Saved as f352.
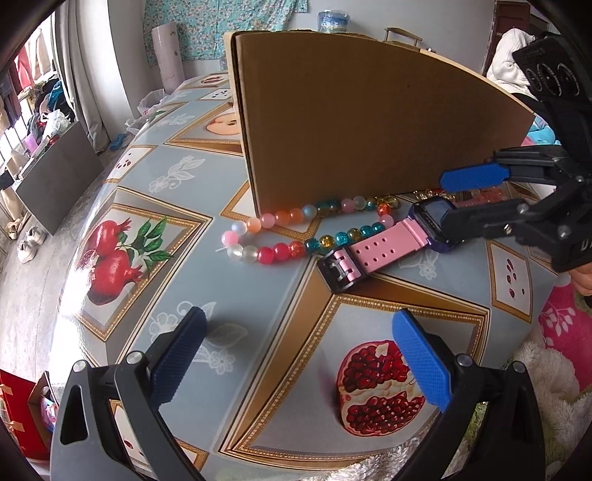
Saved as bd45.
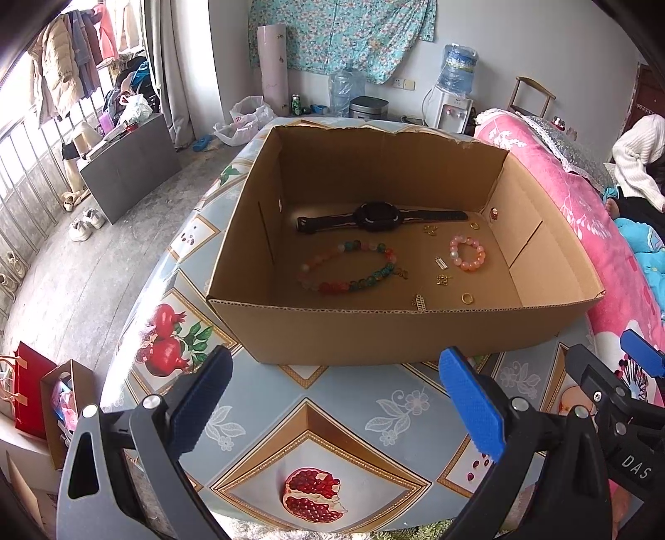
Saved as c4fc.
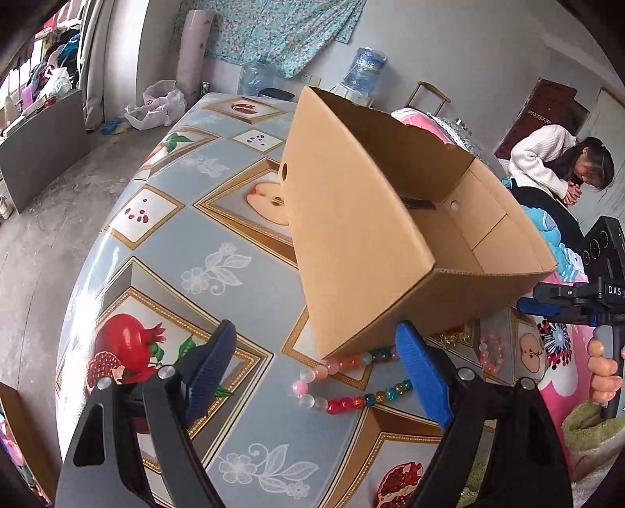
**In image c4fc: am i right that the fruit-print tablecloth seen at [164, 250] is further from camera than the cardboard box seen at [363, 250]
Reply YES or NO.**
YES.

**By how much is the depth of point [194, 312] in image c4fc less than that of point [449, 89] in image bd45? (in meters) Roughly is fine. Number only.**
1.15

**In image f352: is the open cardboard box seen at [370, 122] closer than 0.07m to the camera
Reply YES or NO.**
NO.

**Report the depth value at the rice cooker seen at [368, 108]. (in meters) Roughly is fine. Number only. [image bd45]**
1.35

